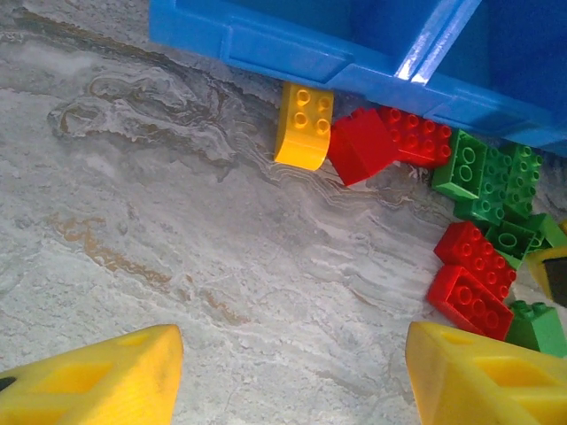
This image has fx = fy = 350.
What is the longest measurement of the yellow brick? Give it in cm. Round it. 5
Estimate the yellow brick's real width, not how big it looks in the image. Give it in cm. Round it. 3
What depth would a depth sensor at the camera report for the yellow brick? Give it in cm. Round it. 22
